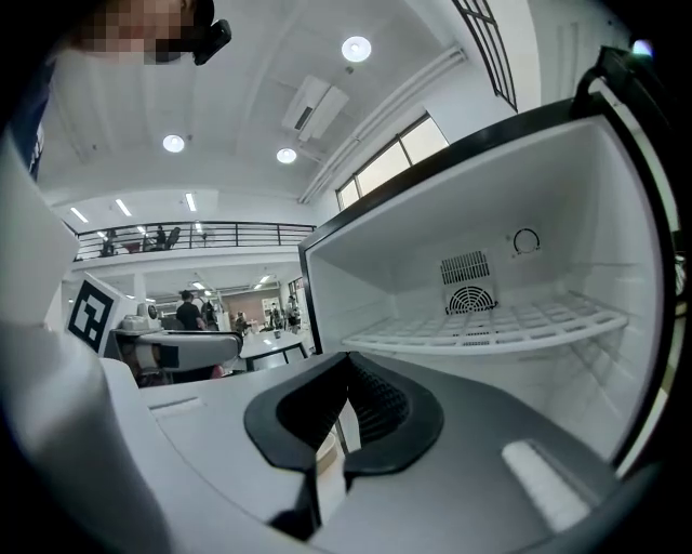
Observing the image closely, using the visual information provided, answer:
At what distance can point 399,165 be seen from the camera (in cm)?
306.7

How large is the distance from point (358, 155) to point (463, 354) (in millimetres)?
4541

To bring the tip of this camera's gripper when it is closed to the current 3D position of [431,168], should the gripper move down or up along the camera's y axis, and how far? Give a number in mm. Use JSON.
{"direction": "up", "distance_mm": 141}

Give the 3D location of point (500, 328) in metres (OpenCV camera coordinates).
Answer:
(0.176, 0.061, 0.148)

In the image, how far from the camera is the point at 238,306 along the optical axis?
15.207ft

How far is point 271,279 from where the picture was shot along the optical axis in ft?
17.619

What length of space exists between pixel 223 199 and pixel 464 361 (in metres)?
5.381

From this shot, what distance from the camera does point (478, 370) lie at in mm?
250

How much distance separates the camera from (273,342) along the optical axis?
1657 millimetres

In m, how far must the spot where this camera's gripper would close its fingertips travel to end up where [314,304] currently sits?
0.154

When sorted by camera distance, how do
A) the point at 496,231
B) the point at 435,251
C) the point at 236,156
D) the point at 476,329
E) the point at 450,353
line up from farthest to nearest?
1. the point at 236,156
2. the point at 435,251
3. the point at 496,231
4. the point at 476,329
5. the point at 450,353

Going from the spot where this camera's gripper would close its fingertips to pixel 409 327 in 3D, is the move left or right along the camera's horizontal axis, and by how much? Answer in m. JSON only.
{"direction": "right", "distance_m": 0.113}

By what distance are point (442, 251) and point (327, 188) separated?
5.189 metres

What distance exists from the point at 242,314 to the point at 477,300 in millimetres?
5834

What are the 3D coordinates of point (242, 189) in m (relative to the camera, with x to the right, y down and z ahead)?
(-2.952, -2.377, 3.756)

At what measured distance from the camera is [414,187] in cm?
12.6

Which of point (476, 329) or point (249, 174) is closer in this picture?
point (476, 329)

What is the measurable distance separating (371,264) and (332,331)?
16.0 centimetres

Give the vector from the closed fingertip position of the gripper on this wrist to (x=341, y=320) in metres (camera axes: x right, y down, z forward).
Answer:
(-0.008, 0.023, 0.166)

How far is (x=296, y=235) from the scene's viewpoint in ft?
15.682

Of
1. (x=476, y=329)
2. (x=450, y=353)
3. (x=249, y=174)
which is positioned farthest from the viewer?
(x=249, y=174)

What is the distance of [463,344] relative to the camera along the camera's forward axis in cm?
14.4

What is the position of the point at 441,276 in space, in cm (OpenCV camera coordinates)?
(18.2, 0.1, 30.2)

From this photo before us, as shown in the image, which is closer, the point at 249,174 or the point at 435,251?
the point at 435,251

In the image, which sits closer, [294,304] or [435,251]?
[435,251]

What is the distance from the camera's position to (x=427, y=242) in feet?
0.961

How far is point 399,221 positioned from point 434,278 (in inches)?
7.53
